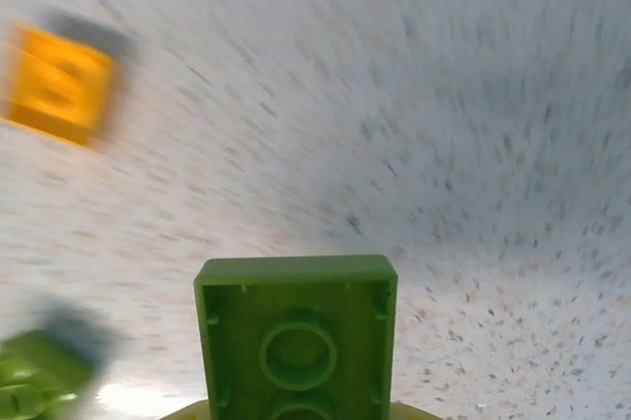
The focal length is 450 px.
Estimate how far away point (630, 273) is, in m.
0.157
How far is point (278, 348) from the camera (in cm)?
8.1
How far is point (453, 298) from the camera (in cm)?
16.2
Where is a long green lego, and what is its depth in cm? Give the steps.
Position in the image: (297, 328)
Edge pixels: (209, 394), (389, 394)
Apparent size = 389 - 209 = 180 px
True size ~ 3.1 cm
Distance = focal length * true size / apparent size = 450 * 3.1 / 180 = 7.8 cm
